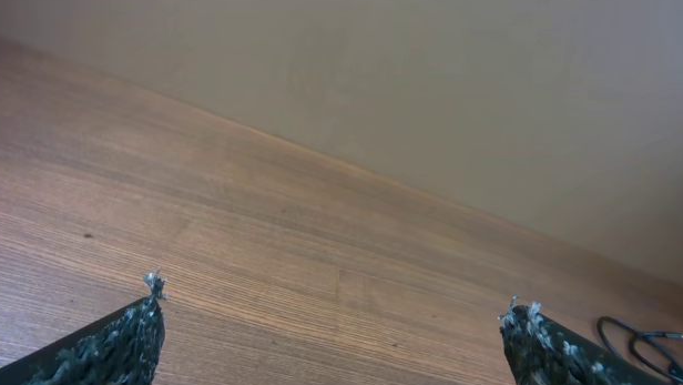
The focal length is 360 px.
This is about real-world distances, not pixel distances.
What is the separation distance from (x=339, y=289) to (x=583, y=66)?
1.711 ft

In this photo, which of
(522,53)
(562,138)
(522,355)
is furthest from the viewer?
(562,138)

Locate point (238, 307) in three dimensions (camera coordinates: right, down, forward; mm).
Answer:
(-85, 95, 296)

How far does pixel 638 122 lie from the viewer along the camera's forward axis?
0.604m

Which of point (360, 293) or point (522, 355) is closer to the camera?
point (522, 355)

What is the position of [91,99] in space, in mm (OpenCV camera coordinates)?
(-338, -126, 480)

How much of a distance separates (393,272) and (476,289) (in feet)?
0.400

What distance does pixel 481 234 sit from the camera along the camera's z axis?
59.6cm

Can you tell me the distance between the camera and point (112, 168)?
381 mm

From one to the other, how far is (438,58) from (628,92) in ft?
1.048

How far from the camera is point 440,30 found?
0.537 m

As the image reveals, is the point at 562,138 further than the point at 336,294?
Yes

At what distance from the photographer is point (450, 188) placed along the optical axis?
665mm

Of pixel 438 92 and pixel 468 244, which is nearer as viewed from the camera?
pixel 468 244

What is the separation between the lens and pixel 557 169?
2.123 ft

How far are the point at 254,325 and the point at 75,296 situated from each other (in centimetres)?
12.8

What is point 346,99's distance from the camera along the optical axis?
58.6 centimetres

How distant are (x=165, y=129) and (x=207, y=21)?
0.176m

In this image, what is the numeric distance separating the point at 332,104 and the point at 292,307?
36.9 cm

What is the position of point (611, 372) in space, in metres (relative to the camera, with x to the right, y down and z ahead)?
(0.047, 0.031, 0.062)

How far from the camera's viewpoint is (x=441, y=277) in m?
0.448

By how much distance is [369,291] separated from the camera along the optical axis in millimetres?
374

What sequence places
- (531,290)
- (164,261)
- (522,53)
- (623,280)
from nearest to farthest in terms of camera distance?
(164,261), (531,290), (522,53), (623,280)
